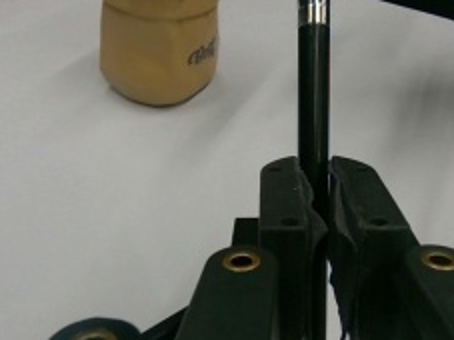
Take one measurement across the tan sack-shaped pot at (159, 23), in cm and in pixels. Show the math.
Physical size ≈ 7.4 cm
Edges: (101, 39), (217, 39)
Apparent size = 217 - 101 = 116 px
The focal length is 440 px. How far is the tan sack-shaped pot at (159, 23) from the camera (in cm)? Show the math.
Depth = focal length · physical size / apparent size = 440 · 7.4 / 116 = 28.1 cm
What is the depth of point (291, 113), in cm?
31.8
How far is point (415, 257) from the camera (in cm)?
7.6
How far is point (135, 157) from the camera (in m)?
0.262
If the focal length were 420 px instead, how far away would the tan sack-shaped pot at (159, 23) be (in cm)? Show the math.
Depth = focal length · physical size / apparent size = 420 · 7.4 / 116 = 26.8 cm
